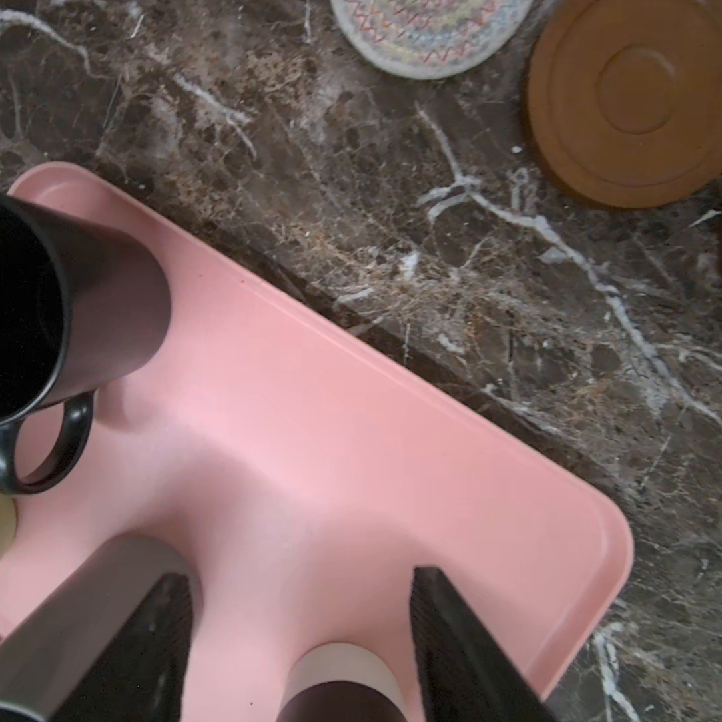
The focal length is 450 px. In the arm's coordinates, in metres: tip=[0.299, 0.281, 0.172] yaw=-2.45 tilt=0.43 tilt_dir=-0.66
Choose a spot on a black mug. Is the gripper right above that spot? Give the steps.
Black mug: at (16, 302)
Spot straight below the gripper: (324, 421)
Offset right in the image ≈ -0.160 m
Offset up in the image ≈ 0.062 m
Image right, in the arm's axes = (cos(yaw), sin(yaw)) = (cos(-2.45), sin(-2.45)) = (-0.770, -0.638)
Image up, in the arm's axes = (-sin(yaw), cos(yaw)) = (0.638, -0.770)
Move = offset right × image right + offset up × image up = -0.160 × (-0.770, -0.638) + 0.062 × (0.638, -0.770) = (0.163, 0.054) m
New position = tip + move = (0.299, 0.281) + (0.163, 0.054) = (0.462, 0.335) m
Distance to move = √(0.163² + 0.054²) = 0.172 m
Lined up (within 0.02 m)? 0.172 ≥ 0.02, so no
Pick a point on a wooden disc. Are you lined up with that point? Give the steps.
Wooden disc: at (646, 72)
Spot straight below the gripper: (324, 421)
Offset right in the image ≈ 0.158 m
Offset up in the image ≈ 0.165 m
Image right, in the arm's axes = (cos(yaw), sin(yaw)) = (cos(-2.45), sin(-2.45)) = (-0.770, -0.638)
Image up, in the arm's axes = (-sin(yaw), cos(yaw)) = (0.638, -0.770)
Move = offset right × image right + offset up × image up = 0.158 × (-0.770, -0.638) + 0.165 × (0.638, -0.770) = (-0.016, -0.228) m
New position = tip + move = (0.299, 0.281) + (-0.016, -0.228) = (0.283, 0.053) m
Distance to move = √((-0.016)² + (-0.228)²) = 0.229 m
Lined up (within 0.02 m)? 0.229 ≥ 0.02, so no
